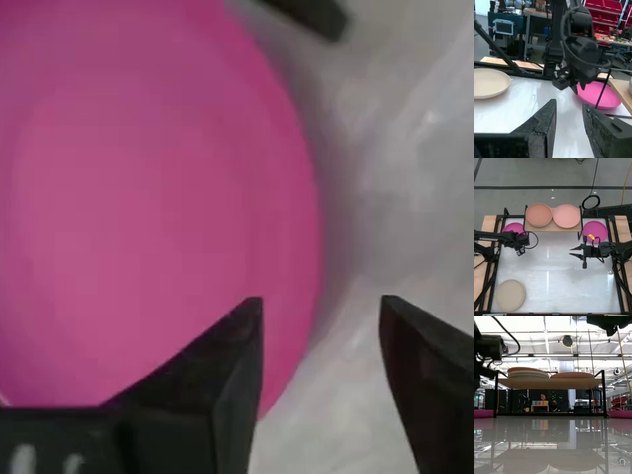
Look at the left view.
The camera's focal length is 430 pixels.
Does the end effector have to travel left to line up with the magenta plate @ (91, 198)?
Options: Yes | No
Yes
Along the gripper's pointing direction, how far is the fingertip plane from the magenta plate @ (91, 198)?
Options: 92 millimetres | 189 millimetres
92 millimetres
